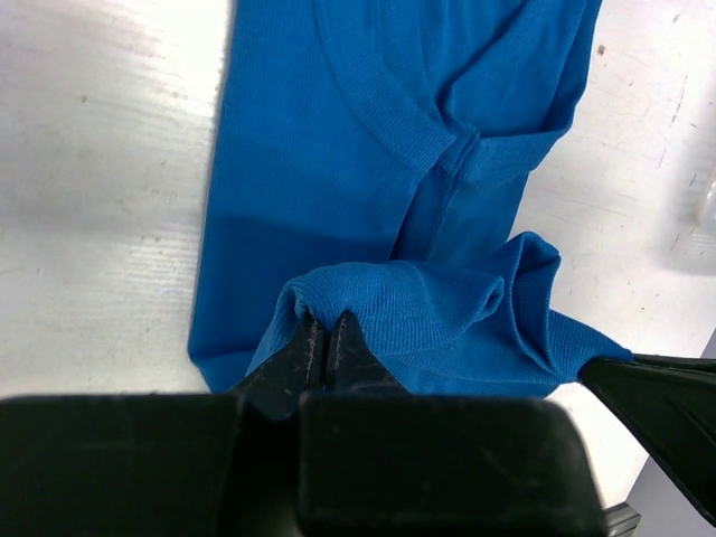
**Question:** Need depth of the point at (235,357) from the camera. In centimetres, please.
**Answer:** Somewhere near 23.1 centimetres.

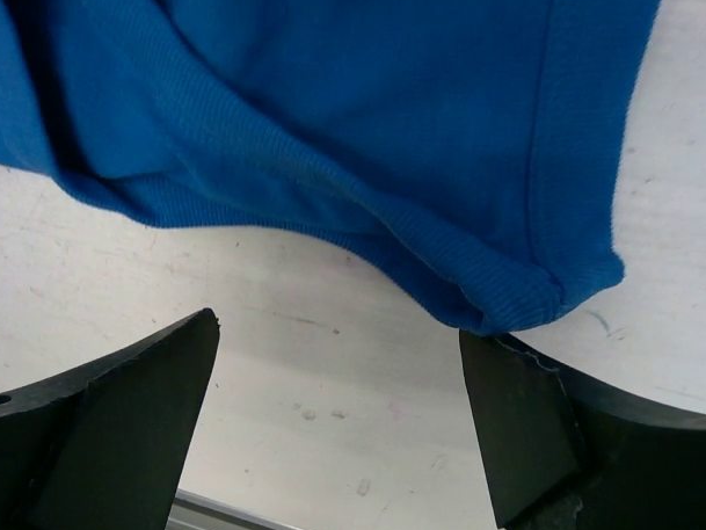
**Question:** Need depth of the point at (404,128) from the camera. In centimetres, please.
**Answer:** Somewhere near 13.9 centimetres.

